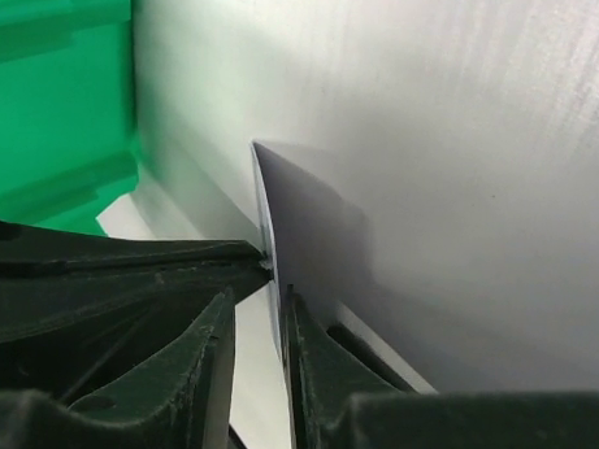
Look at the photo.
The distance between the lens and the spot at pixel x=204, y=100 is 17.3 cm.
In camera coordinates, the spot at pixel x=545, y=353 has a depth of 9.7 cm.
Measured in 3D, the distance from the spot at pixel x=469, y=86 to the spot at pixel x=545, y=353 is 5.2 cm.
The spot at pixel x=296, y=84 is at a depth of 12.8 cm.
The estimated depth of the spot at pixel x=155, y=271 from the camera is 15.8 cm.
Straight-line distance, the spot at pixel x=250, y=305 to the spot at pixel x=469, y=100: 14.3 cm.
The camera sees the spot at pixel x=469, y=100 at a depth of 9.0 cm.
